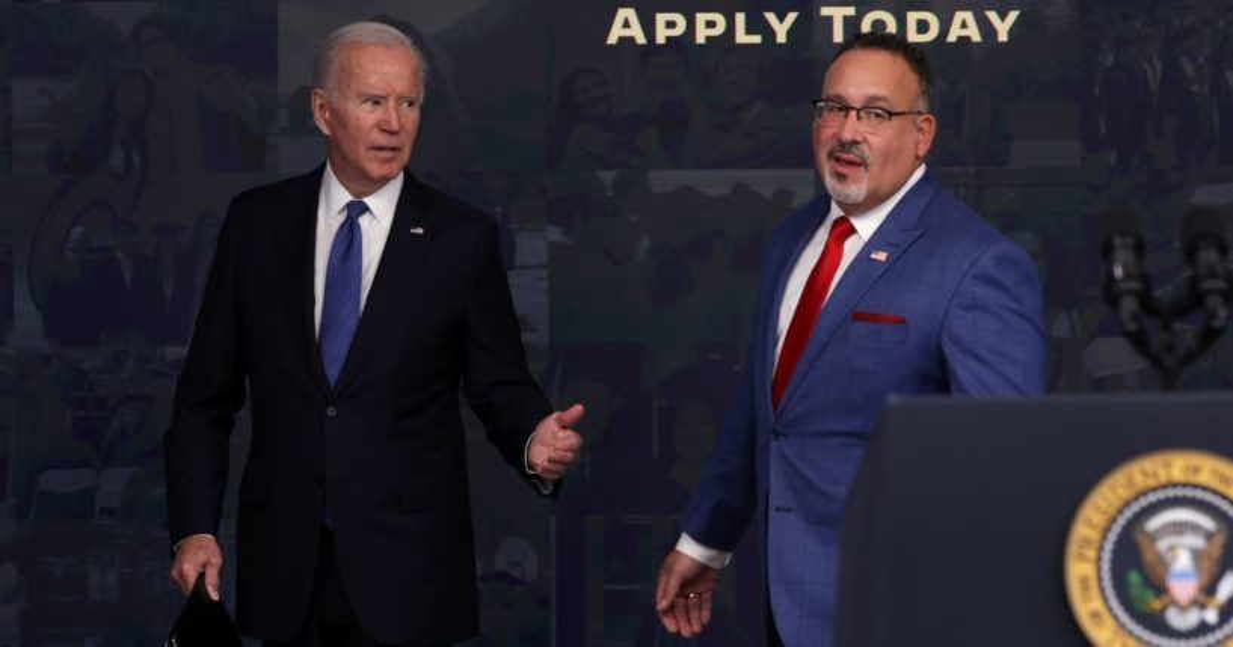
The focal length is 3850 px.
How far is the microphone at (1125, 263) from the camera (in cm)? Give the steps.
Edge pixels: (1122, 207), (1130, 332)
Physical size across the view ≈ 14.1 cm
Apparent size = √((1130 − 1122)² + (332 − 207)²) = 125 px
Depth = focal length × physical size ÷ apparent size = 3850 × 14.1 ÷ 125 = 434.3 cm
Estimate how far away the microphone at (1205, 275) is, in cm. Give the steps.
Edge pixels: (1198, 206), (1223, 328)
Physical size across the view ≈ 13.9 cm
Apparent size = √((1223 − 1198)² + (328 − 206)²) = 125 px
Depth = focal length × physical size ÷ apparent size = 3850 × 13.9 ÷ 125 = 428.1 cm
